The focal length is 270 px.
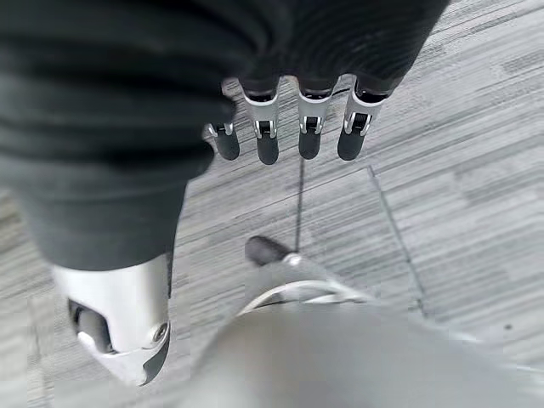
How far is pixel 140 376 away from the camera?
0.096 m

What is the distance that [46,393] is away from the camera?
0.620 metres

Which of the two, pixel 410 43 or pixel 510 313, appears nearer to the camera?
pixel 410 43

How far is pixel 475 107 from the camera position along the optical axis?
0.546 metres

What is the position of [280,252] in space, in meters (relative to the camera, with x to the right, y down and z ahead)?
(0.048, 0.078, 0.578)

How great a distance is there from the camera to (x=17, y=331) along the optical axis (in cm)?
65.4

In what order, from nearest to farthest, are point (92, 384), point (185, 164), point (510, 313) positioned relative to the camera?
1. point (185, 164)
2. point (510, 313)
3. point (92, 384)

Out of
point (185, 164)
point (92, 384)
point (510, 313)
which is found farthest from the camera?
point (92, 384)

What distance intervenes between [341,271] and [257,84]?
0.496 meters

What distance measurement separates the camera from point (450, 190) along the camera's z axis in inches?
21.02

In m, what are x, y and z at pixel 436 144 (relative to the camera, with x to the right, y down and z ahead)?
(0.368, -0.148, 0.550)

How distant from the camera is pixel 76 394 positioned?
610mm

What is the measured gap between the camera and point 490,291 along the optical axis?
504 mm

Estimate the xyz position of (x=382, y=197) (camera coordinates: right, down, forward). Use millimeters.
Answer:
(260, -40, 555)

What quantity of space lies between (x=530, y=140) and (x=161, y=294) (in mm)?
739

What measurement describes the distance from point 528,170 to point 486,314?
0.958 ft

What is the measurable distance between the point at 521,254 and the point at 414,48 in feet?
2.088

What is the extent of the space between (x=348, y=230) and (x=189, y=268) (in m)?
0.359

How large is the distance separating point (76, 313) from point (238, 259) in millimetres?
526

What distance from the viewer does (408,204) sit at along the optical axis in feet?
1.788

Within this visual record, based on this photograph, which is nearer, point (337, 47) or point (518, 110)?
point (337, 47)

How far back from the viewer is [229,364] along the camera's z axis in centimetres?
21.0

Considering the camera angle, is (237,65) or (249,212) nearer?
(237,65)
